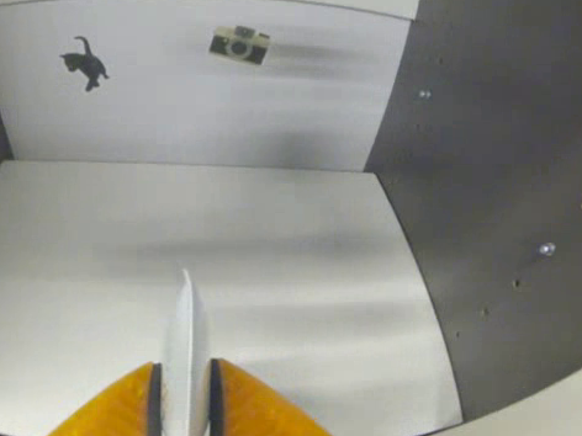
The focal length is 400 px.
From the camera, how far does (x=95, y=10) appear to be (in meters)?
0.22

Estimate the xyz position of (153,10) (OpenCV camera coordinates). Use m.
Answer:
(-0.086, -0.167, 0.235)

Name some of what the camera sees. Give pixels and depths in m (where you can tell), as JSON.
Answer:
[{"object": "white floor", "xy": [78, 292], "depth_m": 0.214}, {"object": "white back wall", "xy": [176, 107], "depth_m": 0.298}, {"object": "cat", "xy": [85, 64], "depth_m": 0.253}, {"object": "thin white plate", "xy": [185, 354]}]

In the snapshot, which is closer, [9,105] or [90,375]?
[90,375]

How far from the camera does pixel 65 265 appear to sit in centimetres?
22.5

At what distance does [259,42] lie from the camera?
270 mm

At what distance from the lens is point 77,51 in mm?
243

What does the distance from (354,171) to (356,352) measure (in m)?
0.19

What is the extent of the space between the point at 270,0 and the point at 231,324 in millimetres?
247

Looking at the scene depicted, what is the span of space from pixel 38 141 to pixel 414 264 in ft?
1.07

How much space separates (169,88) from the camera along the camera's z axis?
0.28 meters

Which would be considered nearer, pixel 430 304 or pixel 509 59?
pixel 509 59

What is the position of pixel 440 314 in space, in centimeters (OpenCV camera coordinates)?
(10.2, 7.1, 24.8)

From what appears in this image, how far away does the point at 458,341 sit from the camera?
22.3cm

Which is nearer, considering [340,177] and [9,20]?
[9,20]

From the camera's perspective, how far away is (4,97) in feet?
0.83

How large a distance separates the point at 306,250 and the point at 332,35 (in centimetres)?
18.2

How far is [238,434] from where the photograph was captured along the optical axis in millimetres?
93
